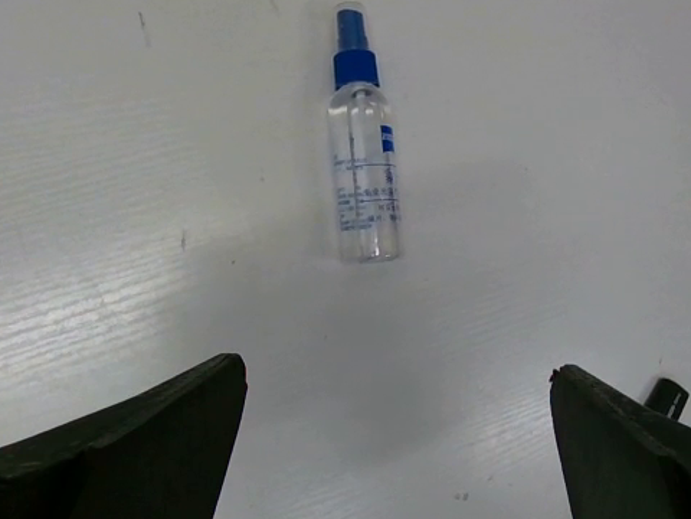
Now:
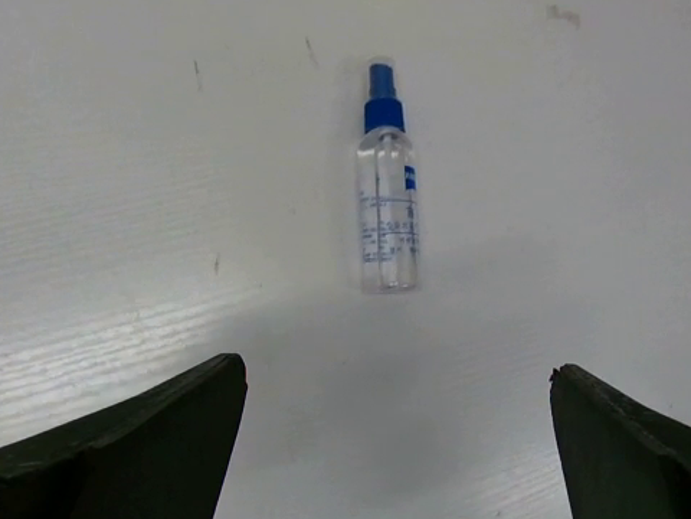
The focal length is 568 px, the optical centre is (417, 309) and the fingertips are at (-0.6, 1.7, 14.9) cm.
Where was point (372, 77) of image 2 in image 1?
[340, 25]
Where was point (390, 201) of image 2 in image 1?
[367, 164]
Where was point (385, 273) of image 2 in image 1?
[365, 242]
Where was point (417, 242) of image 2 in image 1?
[397, 209]
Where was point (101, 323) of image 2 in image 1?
[63, 312]
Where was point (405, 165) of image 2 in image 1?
[381, 123]
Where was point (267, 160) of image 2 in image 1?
[229, 122]
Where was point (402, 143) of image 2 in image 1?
[377, 100]
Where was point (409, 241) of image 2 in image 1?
[389, 208]
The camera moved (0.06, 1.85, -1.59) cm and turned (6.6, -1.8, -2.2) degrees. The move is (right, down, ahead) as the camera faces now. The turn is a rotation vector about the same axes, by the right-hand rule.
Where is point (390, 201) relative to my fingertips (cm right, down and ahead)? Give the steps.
Same point in image 1: (367, 164)
Lens distortion: small
With the camera's turn undone = (367, 164) rotated by (-6.6, 1.8, 2.2) degrees = (390, 231)
Parallax in y = 231 - 201 = 30 px
Pixels from centre = 231 - 309 = -78 px
Depth = (focal length * move down - pixels from centre * move ahead) / parallax = (568 * 1.85 - (-78) * (-1.59)) / 30 = (1050.8 - 124.02) / 30 = 926.78 / 30 = 30.9 cm
Right of the camera = (x - centre x) * depth / focal length = (390 - 417) * 30.9 / 568 = -1.5 cm
Down from the camera = (y - centre y) * depth / focal length = (201 - 309) * 30.9 / 568 = -5.9 cm
Offset = (right, down, depth) - fingertips = (-1.5, -5.9, 30.9) - (-0.6, 1.7, 14.9) = (-0.9, -7.6, 16.0) cm
Between the fingers? no
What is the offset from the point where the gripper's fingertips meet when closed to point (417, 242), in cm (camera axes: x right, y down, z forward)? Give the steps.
Same point in image 1: (397, 209)
Lens distortion: small
With the camera's turn undone = (397, 209) rotated by (-6.6, 1.8, 2.2) degrees = (418, 275)
Parallax in y = 275 - 242 = 33 px
Pixels from centre = 275 - 309 = -34 px
Depth = (focal length * move down - pixels from centre * move ahead) / parallax = (568 * 1.85 - (-34) * (-1.59)) / 33 = (1050.8 - 54.06) / 33 = 996.74 / 33 = 30.2 cm
Right of the camera = (x - centre x) * depth / focal length = (417 - 417) * 30.2 / 568 = 0.0 cm
Down from the camera = (y - centre y) * depth / focal length = (242 - 309) * 30.2 / 568 = -3.6 cm
Offset = (right, down, depth) - fingertips = (0.0, -3.6, 30.2) - (-0.6, 1.7, 14.9) = (0.6, -5.3, 15.3) cm
Between the fingers? no
